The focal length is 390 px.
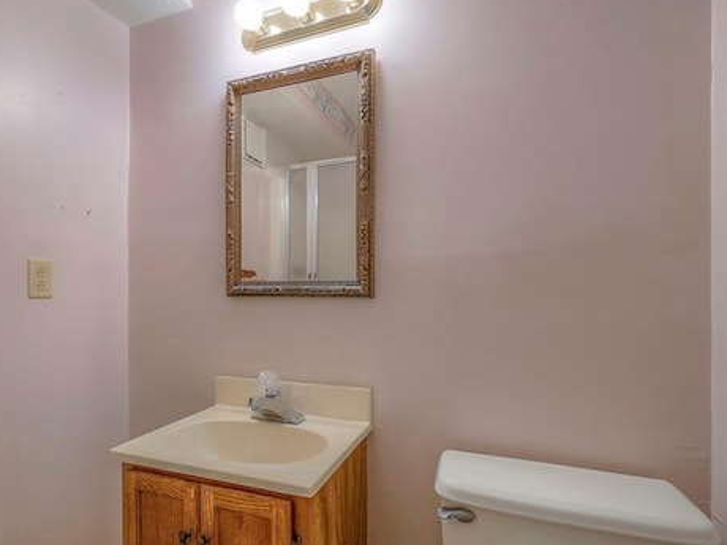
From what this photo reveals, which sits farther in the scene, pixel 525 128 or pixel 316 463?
pixel 525 128

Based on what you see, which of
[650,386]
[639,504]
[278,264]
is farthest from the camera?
[278,264]

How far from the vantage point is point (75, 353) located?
3.86 ft

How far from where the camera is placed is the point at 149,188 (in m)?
1.37

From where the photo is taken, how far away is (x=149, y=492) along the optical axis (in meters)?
0.86

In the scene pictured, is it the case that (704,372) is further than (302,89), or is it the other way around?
(302,89)

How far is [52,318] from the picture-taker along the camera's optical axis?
111 centimetres

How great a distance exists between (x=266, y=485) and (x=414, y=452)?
0.48 meters

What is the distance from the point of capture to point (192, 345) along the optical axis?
130cm

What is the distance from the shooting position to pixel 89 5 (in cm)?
128

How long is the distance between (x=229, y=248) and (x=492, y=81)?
0.89 meters

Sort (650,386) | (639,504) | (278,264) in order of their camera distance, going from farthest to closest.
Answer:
1. (278,264)
2. (650,386)
3. (639,504)

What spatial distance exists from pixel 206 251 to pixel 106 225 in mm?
386

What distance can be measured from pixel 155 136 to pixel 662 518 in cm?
172

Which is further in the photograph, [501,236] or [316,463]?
[501,236]

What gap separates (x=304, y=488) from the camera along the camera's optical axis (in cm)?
75

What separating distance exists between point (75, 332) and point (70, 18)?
1019 mm

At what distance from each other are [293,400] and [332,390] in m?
0.14

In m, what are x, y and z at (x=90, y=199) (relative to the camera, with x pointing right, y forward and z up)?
(-0.94, 1.25, 0.25)

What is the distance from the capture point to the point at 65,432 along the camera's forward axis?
113cm

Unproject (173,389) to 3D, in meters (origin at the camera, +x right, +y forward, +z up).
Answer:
(-0.69, 1.31, -0.42)

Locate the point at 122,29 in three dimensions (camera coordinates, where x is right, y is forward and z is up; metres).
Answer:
(-0.90, 1.40, 0.90)

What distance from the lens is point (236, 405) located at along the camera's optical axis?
4.04 feet
